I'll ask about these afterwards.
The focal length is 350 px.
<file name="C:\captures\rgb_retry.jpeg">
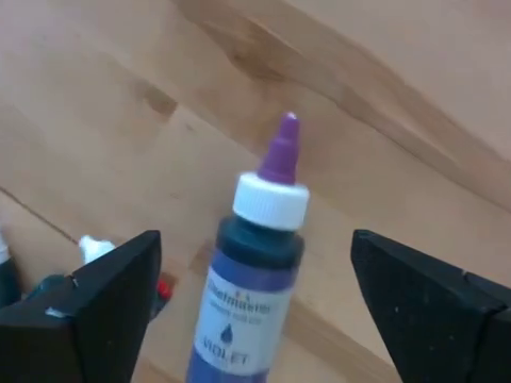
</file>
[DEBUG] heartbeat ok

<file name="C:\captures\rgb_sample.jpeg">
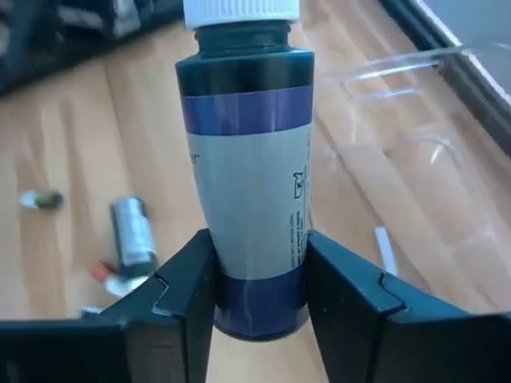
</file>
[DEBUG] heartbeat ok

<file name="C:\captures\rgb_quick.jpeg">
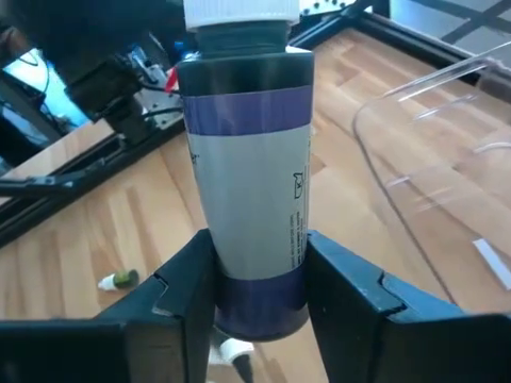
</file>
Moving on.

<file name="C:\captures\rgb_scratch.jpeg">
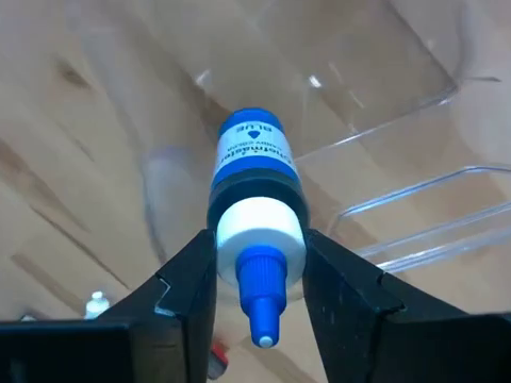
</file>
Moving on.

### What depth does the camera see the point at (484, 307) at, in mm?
About 241 mm.

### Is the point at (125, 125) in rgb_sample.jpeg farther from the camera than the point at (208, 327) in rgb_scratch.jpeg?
Yes.

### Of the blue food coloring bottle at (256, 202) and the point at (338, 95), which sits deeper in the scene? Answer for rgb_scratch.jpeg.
The point at (338, 95).

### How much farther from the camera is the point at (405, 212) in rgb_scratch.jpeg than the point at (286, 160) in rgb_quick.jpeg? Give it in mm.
134 mm.

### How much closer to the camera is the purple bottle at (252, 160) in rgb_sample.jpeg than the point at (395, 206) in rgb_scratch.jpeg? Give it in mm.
134 mm.

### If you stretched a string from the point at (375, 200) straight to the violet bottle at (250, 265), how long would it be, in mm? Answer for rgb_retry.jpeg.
About 60 mm.

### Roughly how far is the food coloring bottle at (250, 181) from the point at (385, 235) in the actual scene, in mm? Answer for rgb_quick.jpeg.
About 278 mm.

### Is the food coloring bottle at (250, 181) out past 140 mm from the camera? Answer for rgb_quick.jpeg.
No.

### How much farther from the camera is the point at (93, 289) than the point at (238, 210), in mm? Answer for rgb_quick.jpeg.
About 312 mm.

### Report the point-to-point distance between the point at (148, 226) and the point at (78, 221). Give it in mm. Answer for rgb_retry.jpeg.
About 35 mm.

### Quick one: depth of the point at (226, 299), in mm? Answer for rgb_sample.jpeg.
About 94 mm.

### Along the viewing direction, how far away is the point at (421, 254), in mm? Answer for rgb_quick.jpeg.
About 309 mm.

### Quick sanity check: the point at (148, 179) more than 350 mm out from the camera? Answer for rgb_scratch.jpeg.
No.

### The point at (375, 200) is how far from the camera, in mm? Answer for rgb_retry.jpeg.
About 149 mm.

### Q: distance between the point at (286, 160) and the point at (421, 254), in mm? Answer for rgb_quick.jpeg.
About 272 mm.

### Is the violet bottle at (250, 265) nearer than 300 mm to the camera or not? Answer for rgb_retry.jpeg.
Yes.

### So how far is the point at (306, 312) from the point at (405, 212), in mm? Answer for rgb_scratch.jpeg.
About 93 mm.

